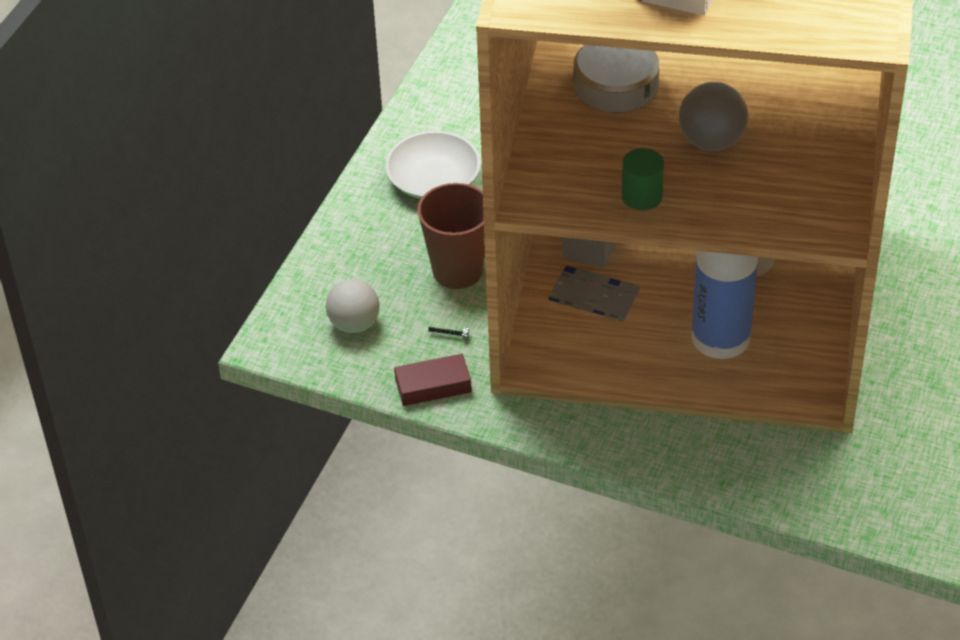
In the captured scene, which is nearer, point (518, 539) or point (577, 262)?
point (577, 262)

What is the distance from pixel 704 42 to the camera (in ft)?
6.110

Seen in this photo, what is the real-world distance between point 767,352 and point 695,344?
74 mm

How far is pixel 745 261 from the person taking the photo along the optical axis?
215.5cm

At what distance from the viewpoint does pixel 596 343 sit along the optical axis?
2273 millimetres

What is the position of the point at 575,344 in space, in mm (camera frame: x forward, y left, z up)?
(2272, -99, -25)

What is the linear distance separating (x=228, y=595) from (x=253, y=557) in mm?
79

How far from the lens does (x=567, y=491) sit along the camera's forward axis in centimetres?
334.2

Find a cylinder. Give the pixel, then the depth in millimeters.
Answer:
[642, 179], 2035 millimeters

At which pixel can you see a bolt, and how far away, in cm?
(451, 332), 229.2 cm

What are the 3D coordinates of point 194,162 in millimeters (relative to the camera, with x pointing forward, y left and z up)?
(2646, 345, 191)

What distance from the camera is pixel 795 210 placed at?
6.756ft

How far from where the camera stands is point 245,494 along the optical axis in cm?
310.4

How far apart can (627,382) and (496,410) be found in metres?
0.137

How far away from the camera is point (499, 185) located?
2.066 metres

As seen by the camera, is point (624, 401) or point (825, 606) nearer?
point (624, 401)

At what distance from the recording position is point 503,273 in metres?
2.164

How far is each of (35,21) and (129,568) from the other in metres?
0.853

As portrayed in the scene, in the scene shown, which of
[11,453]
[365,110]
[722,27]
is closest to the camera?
[722,27]
